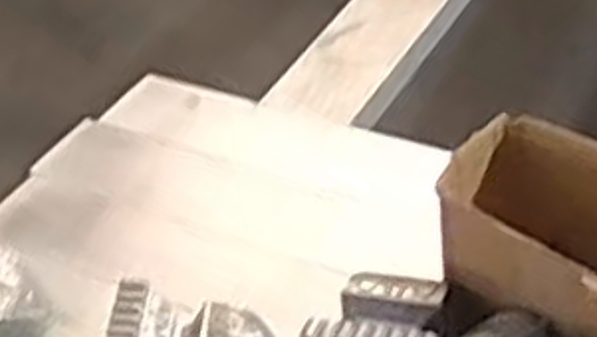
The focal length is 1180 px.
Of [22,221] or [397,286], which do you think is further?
[22,221]

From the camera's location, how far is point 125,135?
1.276 metres

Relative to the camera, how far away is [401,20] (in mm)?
1739

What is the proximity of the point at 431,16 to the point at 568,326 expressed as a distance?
935 mm

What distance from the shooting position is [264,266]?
1129 millimetres

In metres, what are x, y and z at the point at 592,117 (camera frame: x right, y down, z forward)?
(0.719, -0.124, 2.860)

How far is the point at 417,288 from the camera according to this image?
37.36 inches

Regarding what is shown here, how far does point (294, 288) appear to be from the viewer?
111.3cm

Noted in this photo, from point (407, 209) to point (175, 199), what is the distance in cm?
23.2

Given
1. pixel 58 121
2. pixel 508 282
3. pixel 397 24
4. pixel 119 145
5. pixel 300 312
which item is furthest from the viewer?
pixel 58 121

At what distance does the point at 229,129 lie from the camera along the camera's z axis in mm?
1300

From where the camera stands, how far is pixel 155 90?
1.340 metres

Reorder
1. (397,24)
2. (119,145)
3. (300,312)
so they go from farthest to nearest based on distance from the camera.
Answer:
1. (397,24)
2. (119,145)
3. (300,312)

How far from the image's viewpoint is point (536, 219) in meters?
0.981

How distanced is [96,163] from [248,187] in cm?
17.8

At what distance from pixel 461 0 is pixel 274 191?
0.755 m

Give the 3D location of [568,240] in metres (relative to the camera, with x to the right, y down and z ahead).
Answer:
(0.226, 0.061, 0.977)

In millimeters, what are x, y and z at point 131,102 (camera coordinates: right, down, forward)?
(-188, -75, 1341)

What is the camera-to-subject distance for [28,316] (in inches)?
40.58

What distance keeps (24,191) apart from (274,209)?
0.270 m

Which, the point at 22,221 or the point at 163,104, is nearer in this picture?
the point at 22,221
